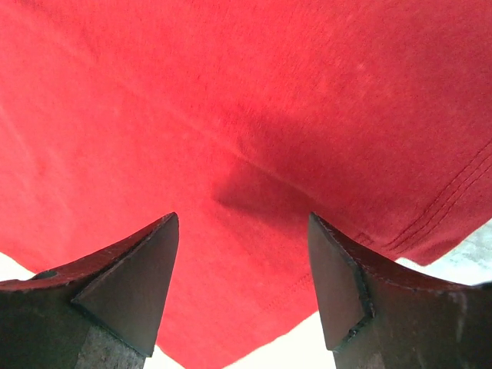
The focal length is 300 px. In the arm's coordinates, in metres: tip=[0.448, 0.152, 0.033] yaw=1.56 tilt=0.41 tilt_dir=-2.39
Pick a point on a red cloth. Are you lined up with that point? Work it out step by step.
Red cloth: pixel (247, 115)
Where the gripper would land: (249, 204)
Error right in the image ≈ -0.001 m
Error up in the image ≈ 0.049 m
Image right, in the arm's axes = (cos(yaw), sin(yaw)) = (cos(1.56), sin(1.56)) = (0.011, 1.000)
Image up, in the arm's axes = (-sin(yaw), cos(yaw)) = (-1.000, 0.011)
Move = error right × image right + error up × image up = -0.001 × (0.011, 1.000) + 0.049 × (-1.000, 0.011) = (-0.049, 0.000) m
Target = tip + move = (0.448, 0.152) + (-0.049, 0.000) = (0.399, 0.152) m
Distance to move = √((-0.049)² + 0.000²) = 0.049 m
Lined up (within 0.02 m)? 0.049 ≥ 0.02, so no
